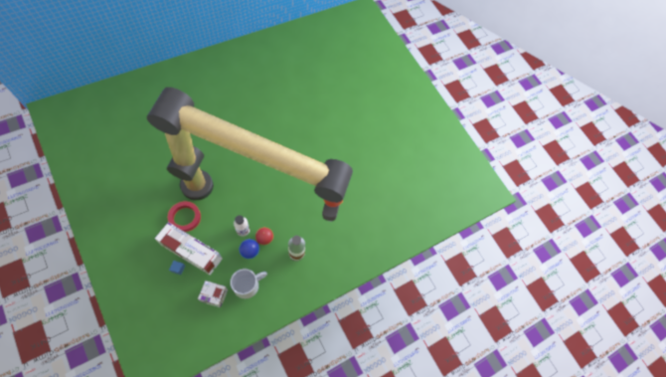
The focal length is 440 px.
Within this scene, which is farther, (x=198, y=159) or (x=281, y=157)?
(x=198, y=159)

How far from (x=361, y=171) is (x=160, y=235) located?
0.752 metres

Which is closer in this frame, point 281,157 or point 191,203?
point 281,157

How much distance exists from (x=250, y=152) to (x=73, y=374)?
5.647 feet

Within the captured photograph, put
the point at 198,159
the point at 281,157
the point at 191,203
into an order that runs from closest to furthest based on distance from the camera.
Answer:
the point at 281,157 → the point at 198,159 → the point at 191,203

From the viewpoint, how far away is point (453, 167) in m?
1.779

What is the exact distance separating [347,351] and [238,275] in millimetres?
1060

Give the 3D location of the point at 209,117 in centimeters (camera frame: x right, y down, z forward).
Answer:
(-32.3, -18.5, 119.6)

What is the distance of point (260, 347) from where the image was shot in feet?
7.499

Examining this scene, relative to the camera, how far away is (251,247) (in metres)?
1.517

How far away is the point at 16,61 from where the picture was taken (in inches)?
62.64

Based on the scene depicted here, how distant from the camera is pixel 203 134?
1.197 meters

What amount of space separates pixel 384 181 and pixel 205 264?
0.721 metres

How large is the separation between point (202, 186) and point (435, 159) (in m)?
0.906

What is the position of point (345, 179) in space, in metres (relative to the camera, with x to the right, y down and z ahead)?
(0.035, -0.025, 1.230)

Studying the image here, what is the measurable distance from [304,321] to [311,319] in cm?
3.8

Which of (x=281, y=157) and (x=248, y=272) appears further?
(x=248, y=272)

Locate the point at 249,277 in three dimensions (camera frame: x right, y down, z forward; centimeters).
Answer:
(-28.3, 30.3, 153.5)

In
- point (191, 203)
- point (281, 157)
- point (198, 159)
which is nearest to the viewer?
point (281, 157)

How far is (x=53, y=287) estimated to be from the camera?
2344mm

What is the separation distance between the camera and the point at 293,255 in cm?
150.7

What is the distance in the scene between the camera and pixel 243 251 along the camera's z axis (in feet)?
4.973

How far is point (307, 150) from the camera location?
176.1cm
